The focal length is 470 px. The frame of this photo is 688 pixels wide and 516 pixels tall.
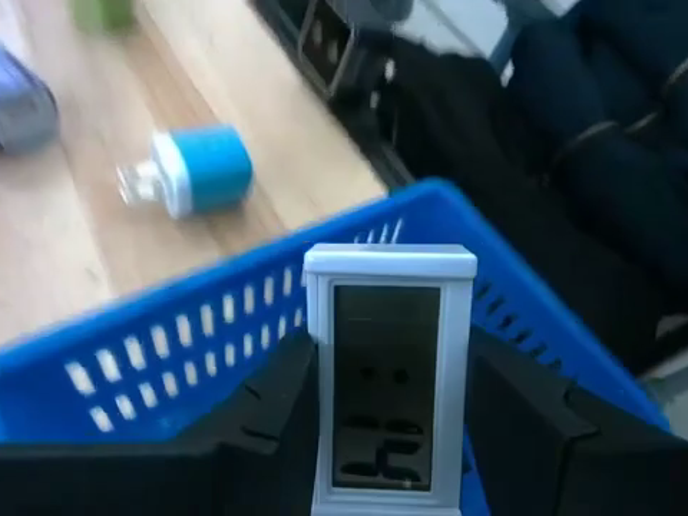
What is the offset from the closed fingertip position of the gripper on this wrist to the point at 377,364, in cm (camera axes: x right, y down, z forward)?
(-0.5, 0.1, -1.7)

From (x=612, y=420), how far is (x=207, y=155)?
0.17 meters

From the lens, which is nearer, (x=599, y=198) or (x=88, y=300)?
(x=88, y=300)

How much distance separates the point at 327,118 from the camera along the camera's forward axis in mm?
266

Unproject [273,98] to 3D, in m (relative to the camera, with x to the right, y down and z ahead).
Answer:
(-0.040, -0.091, 0.265)

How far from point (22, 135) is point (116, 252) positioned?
0.07 m

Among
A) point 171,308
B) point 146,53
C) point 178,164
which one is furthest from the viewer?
point 146,53

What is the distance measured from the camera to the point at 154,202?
20.3cm

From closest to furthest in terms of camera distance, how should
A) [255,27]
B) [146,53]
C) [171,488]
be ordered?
1. [171,488]
2. [146,53]
3. [255,27]

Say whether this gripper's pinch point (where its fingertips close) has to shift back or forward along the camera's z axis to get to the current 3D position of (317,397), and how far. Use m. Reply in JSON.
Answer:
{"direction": "back", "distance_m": 0.031}

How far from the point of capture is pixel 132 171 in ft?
0.68

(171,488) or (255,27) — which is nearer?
(171,488)

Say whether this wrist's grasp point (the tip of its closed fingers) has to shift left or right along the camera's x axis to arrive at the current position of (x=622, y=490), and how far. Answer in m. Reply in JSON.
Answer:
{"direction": "right", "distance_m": 0.018}

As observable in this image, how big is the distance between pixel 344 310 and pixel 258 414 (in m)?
0.03

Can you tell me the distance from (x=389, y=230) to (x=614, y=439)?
11.5 centimetres

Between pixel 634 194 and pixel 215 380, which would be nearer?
pixel 215 380

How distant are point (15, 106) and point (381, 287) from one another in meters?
0.18

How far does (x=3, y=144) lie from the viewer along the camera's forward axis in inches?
7.68

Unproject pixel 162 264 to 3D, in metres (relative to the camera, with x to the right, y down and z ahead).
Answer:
(-0.073, 0.003, 0.188)

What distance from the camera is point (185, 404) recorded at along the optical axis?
0.15 meters

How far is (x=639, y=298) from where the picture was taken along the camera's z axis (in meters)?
0.50

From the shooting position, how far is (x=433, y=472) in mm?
95

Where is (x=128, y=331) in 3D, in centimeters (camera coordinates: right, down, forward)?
(-5.2, 1.8, 11.3)

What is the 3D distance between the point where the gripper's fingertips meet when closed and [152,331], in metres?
0.06

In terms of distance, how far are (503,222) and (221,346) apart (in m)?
0.43

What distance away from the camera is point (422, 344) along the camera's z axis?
0.09 m

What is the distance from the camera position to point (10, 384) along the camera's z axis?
0.10 m
